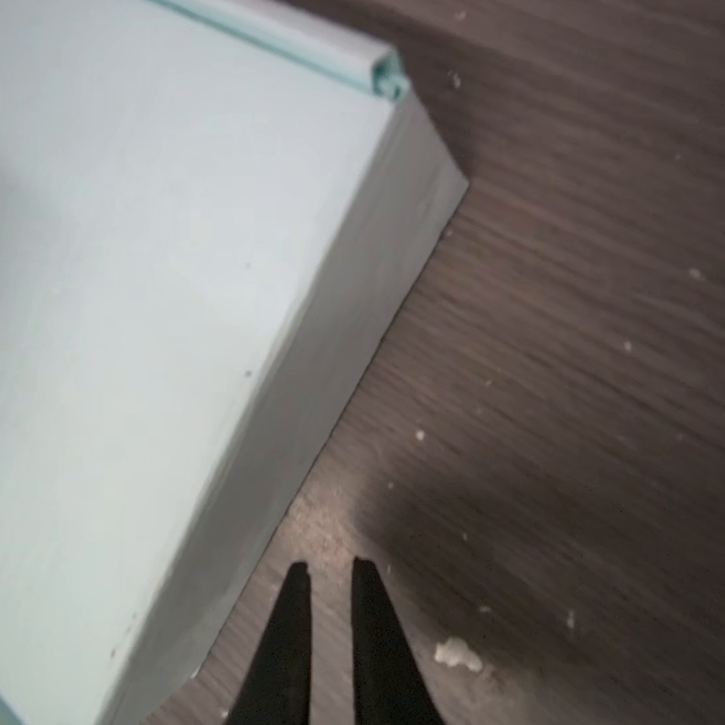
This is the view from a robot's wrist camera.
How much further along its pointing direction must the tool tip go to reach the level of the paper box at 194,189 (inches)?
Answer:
1.2 in
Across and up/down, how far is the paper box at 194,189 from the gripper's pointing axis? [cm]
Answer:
2.6 cm to the left and 7.0 cm up
